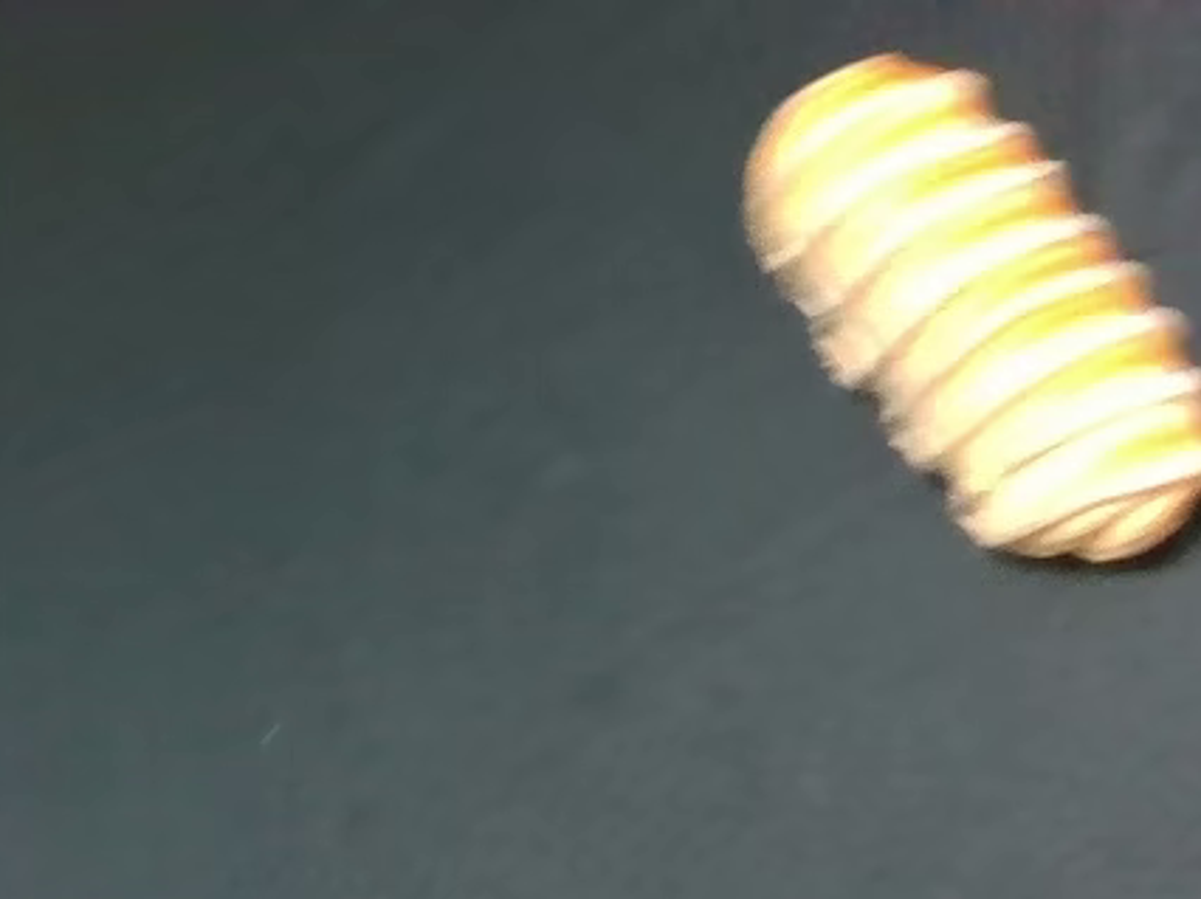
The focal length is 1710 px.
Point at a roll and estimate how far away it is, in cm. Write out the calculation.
Position in the image: (990, 311)
Edges: (801, 91), (1162, 539)
Size in the image = √((1162 − 801)² + (539 − 91)²) = 575 px
Physical size ≈ 14.3 cm
Distance = focal length × physical size / size in the image = 1710 × 14.3 / 575 = 42.5 cm
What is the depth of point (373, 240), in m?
0.484
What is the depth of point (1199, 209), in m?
0.464
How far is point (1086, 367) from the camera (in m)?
0.404
